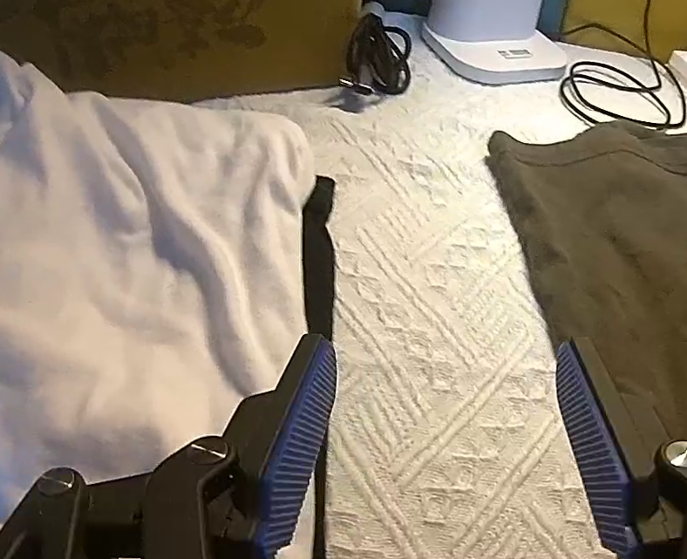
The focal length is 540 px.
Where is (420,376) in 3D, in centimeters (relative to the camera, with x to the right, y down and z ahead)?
(3.0, 3.9, 21.1)

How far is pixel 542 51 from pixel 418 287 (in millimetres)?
254

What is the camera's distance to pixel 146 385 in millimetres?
175

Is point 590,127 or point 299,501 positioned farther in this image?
point 590,127

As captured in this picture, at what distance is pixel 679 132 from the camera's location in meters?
0.33

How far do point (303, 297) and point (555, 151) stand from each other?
0.17m

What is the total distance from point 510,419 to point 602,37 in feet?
1.26

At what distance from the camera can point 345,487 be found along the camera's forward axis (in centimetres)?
18.2

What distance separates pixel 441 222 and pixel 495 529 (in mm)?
152

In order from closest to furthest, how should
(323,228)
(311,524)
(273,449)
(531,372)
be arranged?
(273,449) < (311,524) < (531,372) < (323,228)

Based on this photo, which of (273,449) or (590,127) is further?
(590,127)

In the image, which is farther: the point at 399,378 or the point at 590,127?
the point at 590,127

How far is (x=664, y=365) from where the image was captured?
0.653ft

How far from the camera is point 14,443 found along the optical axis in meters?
0.14

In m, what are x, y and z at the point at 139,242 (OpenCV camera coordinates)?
(-0.086, -0.013, 0.215)

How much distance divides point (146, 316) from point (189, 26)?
18.0 centimetres

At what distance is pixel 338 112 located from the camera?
318mm

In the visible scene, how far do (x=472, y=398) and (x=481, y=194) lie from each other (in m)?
0.12

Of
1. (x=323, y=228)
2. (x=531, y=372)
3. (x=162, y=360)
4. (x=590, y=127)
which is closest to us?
(x=162, y=360)

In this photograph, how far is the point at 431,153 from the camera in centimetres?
29.9

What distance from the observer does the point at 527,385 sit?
8.15 inches

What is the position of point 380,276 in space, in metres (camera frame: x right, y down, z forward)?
(0.017, -0.001, 0.243)

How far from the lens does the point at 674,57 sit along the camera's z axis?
0.37 metres
